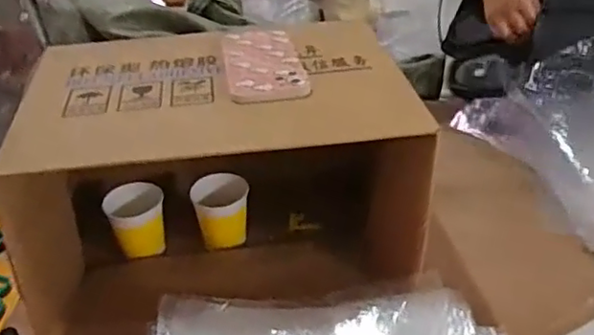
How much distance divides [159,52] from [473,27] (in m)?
0.582

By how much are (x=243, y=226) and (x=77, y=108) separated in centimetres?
27.1

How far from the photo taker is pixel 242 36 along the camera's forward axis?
74.9 cm

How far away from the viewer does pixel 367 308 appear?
2.098 feet

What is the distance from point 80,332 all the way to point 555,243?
0.626 meters

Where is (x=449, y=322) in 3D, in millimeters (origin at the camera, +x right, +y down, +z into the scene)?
(155, 158, 631)

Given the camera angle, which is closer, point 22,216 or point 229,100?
point 22,216

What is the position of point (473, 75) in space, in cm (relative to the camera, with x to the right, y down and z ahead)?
(28.9, -15.1, 102.0)

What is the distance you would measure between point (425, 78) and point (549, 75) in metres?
0.366

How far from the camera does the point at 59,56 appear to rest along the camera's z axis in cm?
74.0

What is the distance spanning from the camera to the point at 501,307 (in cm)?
80.0

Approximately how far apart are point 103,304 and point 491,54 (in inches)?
28.05

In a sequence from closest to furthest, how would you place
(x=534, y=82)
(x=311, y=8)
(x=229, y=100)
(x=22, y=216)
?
(x=22, y=216)
(x=229, y=100)
(x=534, y=82)
(x=311, y=8)

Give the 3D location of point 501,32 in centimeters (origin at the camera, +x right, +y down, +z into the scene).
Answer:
(31.9, -21.1, 97.5)

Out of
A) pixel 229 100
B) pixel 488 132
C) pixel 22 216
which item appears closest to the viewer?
pixel 22 216

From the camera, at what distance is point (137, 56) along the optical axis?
2.379 ft

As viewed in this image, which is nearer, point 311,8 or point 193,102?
point 193,102

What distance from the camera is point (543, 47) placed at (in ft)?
3.009

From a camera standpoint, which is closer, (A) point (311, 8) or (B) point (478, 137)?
(B) point (478, 137)

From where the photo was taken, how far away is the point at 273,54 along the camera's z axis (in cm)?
70.6

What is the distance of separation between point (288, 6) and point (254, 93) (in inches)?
33.03

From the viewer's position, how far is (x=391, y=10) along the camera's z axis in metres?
2.646

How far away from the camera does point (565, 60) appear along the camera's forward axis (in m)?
0.875
